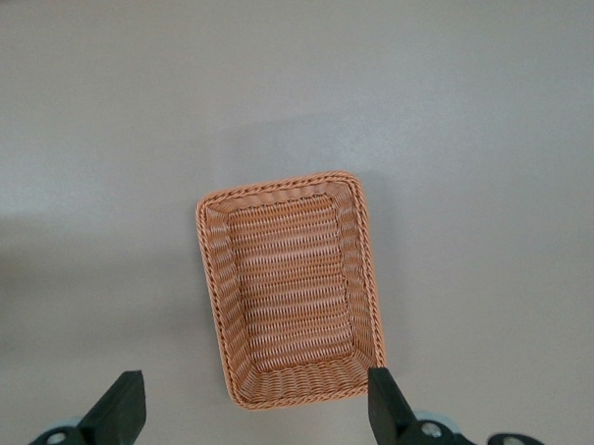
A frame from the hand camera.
<question>What distance is the basket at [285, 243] from the robot's fingertips?
A. 44.4 centimeters
B. 303.1 centimeters
C. 84.2 centimeters
D. 159.7 centimeters</question>
<answer>A</answer>
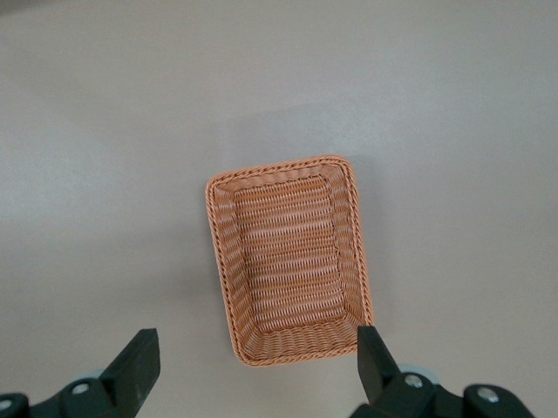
<question>What distance is the basket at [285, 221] from the robot's fingertips?
A. 77.2 centimeters
B. 44.5 centimeters</question>
<answer>B</answer>
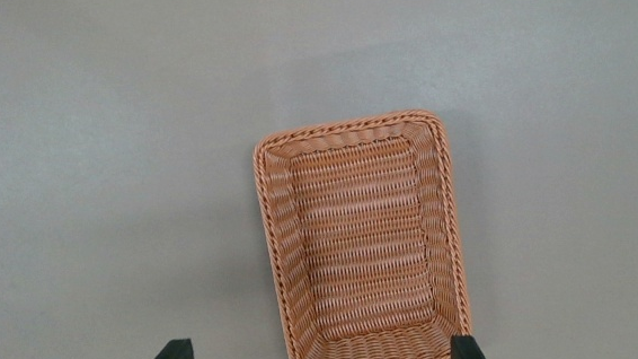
<question>What distance is the basket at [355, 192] from the robot's fingertips?
A. 20.6 centimeters
B. 44.4 centimeters
C. 95.6 centimeters</question>
<answer>B</answer>
